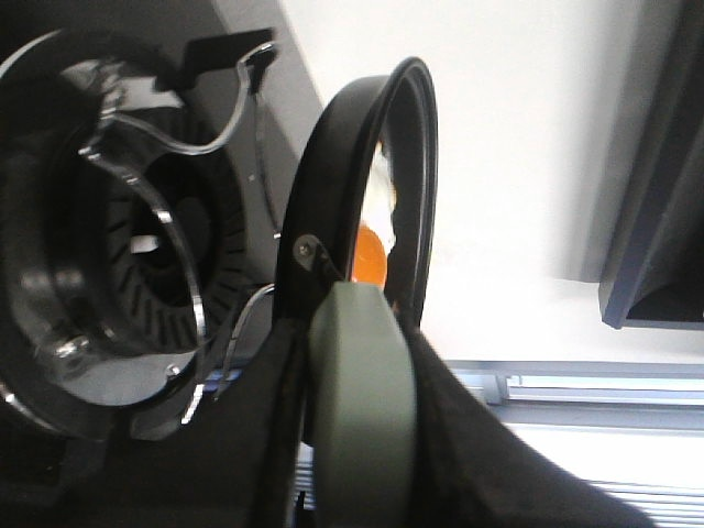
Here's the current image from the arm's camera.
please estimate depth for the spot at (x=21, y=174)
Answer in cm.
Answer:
Somewhere near 18.5 centimetres.
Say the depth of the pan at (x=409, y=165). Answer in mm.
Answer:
About 268 millimetres from the camera.
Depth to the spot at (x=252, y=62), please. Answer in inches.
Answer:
Roughly 10.0 inches.
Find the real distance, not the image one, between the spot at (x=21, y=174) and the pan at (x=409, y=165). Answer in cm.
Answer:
Looks like 16.5 centimetres.
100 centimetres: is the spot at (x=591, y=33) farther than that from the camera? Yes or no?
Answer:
no
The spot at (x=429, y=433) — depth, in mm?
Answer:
80 millimetres from the camera.
